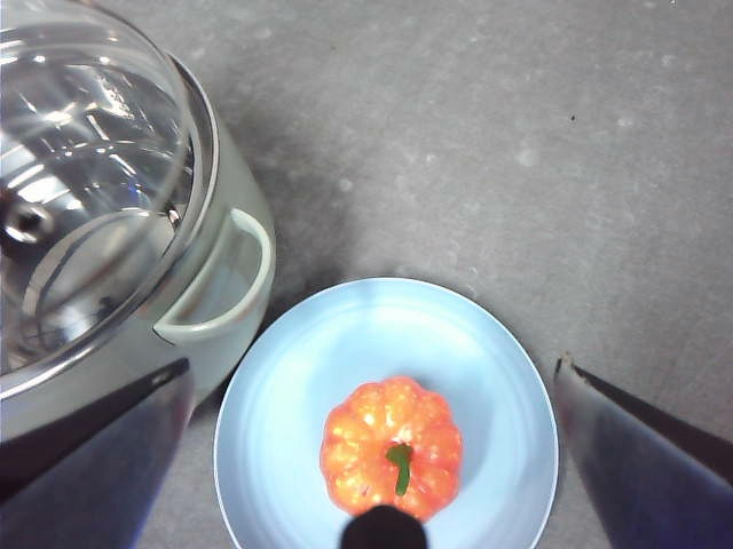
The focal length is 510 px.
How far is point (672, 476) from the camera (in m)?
0.088
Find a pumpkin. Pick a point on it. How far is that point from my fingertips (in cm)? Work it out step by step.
Where the fingertips would meet: pixel (375, 372), depth ≈ 13.4 cm
Pumpkin: pixel (392, 450), depth ≈ 26.7 cm
Forward = object depth - fingertip depth = 26.7 - 13.4 = 13.3 cm
Right of the fingertips ≈ 0.9 cm
Down from the fingertips ≈ 6.6 cm
Straight-line distance = √(forward² + right² + down²) = √(13.3² + 0.9² + 6.6²) = 14.9 cm
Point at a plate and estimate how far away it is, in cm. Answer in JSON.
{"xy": [288, 390], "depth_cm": 34.1}
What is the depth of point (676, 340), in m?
0.341
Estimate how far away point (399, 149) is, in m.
0.427
